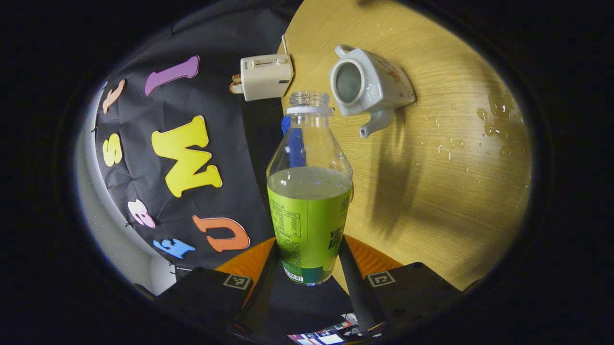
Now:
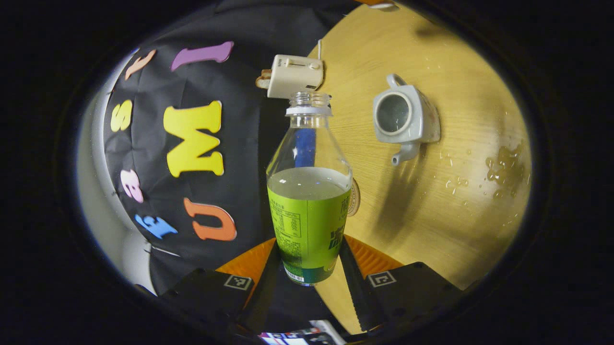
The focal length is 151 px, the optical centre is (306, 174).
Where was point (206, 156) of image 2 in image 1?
[201, 172]
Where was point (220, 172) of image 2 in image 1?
[219, 184]
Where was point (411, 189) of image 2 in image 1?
[400, 163]
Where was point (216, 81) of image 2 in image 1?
[192, 96]
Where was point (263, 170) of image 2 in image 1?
[262, 173]
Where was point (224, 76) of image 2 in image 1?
[198, 90]
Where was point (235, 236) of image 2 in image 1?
[249, 243]
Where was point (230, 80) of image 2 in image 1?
[205, 92]
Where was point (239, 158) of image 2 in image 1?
[234, 167]
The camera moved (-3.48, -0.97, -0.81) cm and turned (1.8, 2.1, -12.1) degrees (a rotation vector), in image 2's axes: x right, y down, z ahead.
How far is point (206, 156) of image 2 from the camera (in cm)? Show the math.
In image 1: (201, 172)
Lens distortion: too large to triangulate
Depth by eye ≈ 53.1 cm
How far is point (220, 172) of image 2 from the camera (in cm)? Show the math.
In image 1: (219, 184)
Lens distortion: too large to triangulate
Depth by eye ≈ 56.8 cm
